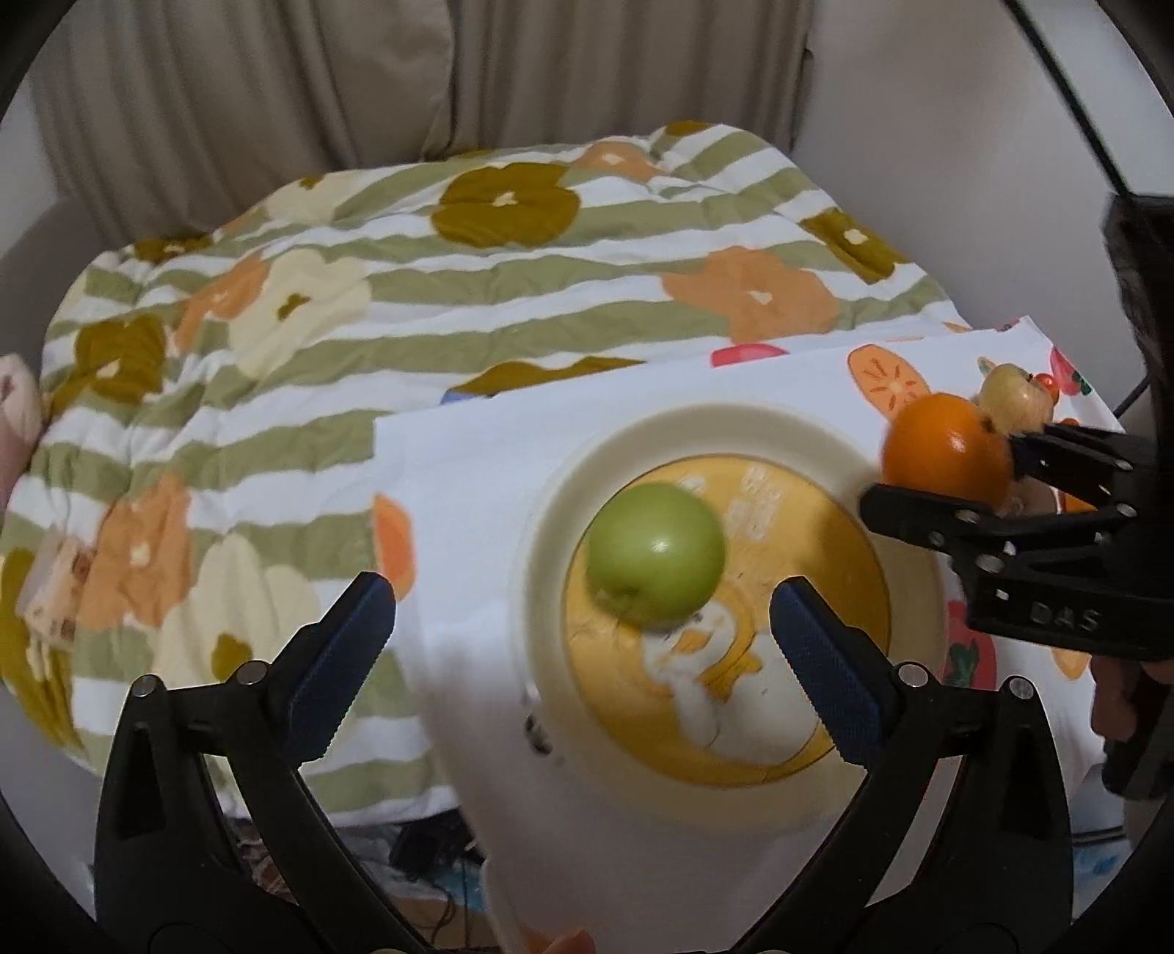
In a vertically flipped version of this photo, is the orange at [943, 445] on the left or right?
a: left
b: right
b
In which direction, rightward or leftward from the camera, would a sideways sweep of the orange at [943, 445] bring it into contact with the green apple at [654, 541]?
a: rightward
b: leftward
b
